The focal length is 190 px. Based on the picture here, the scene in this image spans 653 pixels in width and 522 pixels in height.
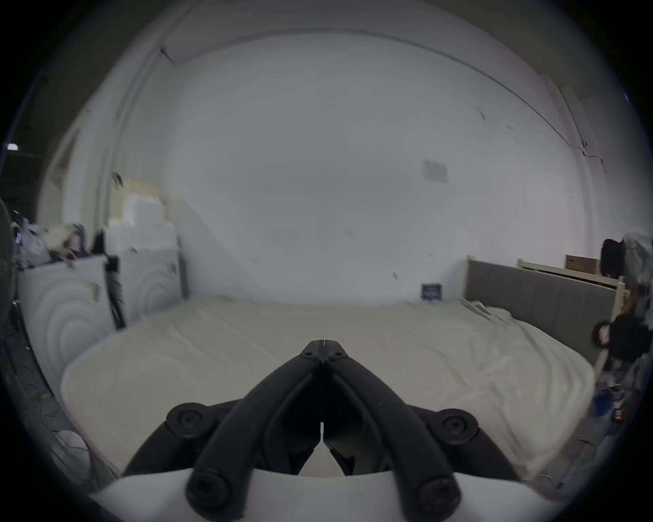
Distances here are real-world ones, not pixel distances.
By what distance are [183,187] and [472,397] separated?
2.065 metres

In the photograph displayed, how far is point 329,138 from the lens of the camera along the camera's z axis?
1191 mm

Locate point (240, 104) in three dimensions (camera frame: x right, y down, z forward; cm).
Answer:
(-70.3, -128.8, 112.9)

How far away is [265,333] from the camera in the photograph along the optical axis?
763 millimetres

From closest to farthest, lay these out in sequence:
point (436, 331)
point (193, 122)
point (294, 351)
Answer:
point (294, 351) < point (436, 331) < point (193, 122)

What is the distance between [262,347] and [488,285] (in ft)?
4.371

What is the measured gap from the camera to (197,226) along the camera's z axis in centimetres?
125.6

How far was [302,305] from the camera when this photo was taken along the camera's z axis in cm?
114.9

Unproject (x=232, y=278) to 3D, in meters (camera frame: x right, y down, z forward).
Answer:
(-0.690, 0.124, 1.295)

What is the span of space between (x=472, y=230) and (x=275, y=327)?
5.206 ft

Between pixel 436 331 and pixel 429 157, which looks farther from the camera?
pixel 429 157

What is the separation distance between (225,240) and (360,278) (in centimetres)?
99.6

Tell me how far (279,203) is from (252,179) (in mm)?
272

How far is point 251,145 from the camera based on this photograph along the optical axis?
3.898ft

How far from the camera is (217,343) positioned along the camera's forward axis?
0.633 meters

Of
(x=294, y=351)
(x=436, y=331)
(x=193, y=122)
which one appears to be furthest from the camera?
(x=193, y=122)

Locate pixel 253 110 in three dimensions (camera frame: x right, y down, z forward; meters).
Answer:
(-0.576, -1.198, 1.142)

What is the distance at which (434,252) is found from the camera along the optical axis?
1.286 m

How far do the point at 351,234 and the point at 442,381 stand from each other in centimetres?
100.7

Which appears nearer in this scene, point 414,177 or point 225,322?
point 225,322

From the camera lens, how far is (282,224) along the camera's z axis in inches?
49.66

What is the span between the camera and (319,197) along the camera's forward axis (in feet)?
4.081
